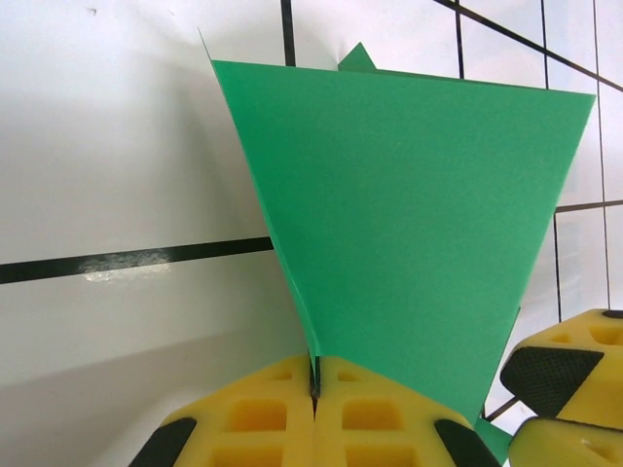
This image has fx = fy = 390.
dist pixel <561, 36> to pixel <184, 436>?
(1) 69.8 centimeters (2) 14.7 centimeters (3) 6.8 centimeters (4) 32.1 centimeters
4
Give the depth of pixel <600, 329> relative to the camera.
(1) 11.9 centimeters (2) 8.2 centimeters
1
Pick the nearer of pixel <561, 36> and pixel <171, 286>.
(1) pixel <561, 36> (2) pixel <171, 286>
2
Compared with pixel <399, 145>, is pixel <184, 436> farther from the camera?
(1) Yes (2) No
2
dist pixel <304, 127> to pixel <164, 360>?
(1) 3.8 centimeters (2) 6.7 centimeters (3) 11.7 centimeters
2
